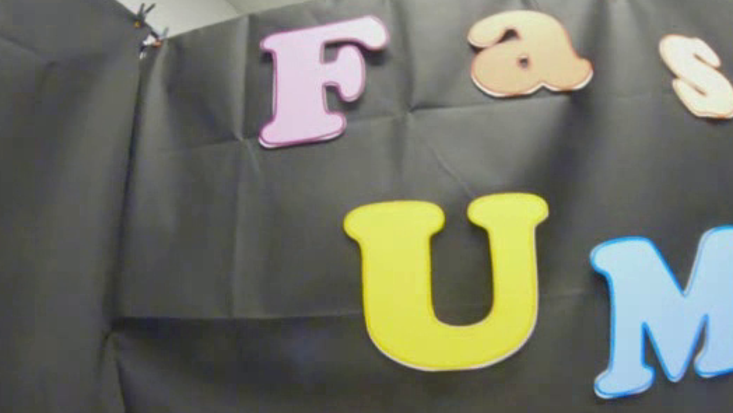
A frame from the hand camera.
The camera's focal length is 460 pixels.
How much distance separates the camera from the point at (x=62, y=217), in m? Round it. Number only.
0.74
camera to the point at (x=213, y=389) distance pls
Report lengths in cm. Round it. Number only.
78
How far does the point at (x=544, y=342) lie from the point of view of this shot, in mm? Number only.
711
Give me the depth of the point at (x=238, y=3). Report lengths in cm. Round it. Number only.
253
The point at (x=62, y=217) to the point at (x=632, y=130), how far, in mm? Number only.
1159
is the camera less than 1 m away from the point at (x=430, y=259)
Yes
